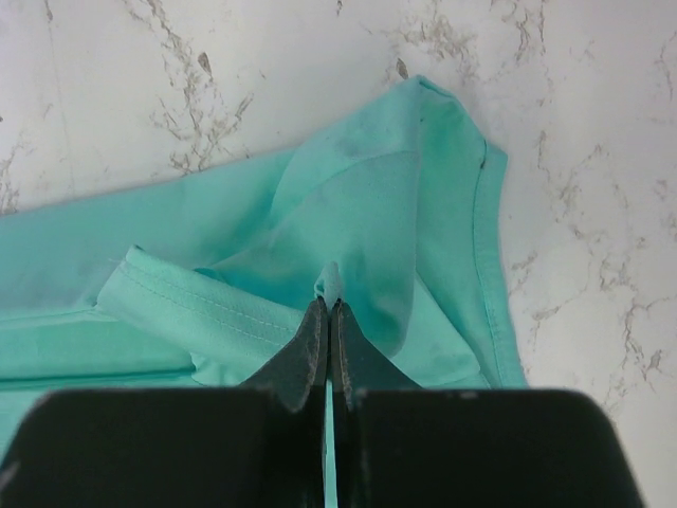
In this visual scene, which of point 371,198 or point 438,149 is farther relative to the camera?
point 438,149

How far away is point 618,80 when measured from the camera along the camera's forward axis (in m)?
0.230

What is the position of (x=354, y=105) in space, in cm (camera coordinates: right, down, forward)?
(1.1, -9.3, 25.5)

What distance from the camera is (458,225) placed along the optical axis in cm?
24.4

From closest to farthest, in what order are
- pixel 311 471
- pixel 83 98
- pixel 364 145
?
pixel 311 471 < pixel 364 145 < pixel 83 98

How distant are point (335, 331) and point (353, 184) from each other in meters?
0.109

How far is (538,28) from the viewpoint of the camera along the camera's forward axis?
0.234 m

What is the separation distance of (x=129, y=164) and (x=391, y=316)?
21.1 cm

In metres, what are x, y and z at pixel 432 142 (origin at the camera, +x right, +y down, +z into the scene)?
(0.056, -0.066, 0.241)

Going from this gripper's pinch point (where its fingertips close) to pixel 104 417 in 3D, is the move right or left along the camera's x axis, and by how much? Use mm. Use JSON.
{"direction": "left", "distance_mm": 17}

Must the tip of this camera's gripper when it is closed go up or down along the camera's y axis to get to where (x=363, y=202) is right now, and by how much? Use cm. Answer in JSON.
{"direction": "up", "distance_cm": 4.7}

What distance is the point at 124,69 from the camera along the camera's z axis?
11.01 inches

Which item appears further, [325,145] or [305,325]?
[325,145]

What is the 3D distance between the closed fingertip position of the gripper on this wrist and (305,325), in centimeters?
3.2

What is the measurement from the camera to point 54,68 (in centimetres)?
28.9

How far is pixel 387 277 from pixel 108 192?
0.213 m

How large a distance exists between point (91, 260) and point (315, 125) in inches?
7.02

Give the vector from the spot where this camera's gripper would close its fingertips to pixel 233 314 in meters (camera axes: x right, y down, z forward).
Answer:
(-0.045, 0.006, 0.039)

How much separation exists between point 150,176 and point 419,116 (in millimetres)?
184

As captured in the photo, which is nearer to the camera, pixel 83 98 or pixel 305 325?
pixel 305 325

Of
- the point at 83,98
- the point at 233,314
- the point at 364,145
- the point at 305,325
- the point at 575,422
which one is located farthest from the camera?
the point at 83,98

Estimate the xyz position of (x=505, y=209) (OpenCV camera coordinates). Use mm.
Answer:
(101, -27, 246)

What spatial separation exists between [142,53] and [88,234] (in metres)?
0.129

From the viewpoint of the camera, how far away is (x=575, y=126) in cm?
23.5

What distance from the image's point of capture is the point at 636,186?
23.3cm

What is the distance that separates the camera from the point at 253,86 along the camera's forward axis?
0.870 feet

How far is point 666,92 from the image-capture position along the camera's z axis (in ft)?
0.743
